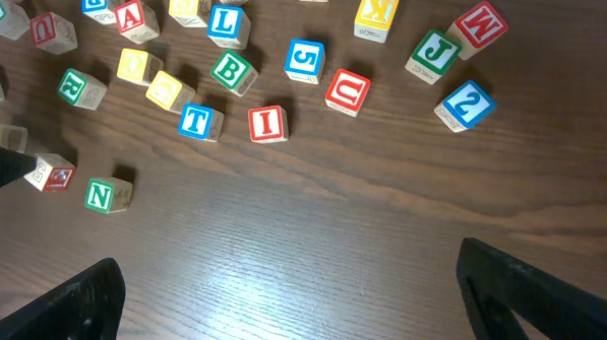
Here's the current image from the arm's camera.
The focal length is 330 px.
**Question:** Could you check if the yellow block at (377, 9) is to the left or right of the red-faced wooden cube at (50, 178) in this image?
(A) left (B) right
**Answer:** (B) right

**Question:** Would moving the gripper ahead by 42 centimeters leave its fingertips short of the yellow block at (377, 9)?
(A) Yes (B) No
**Answer:** (B) No

**Question:** To get to the yellow block at (377, 9), what vertical direction in the photo does the red-faced wooden cube at (50, 178) need to move in?
(A) down (B) up
**Answer:** (B) up

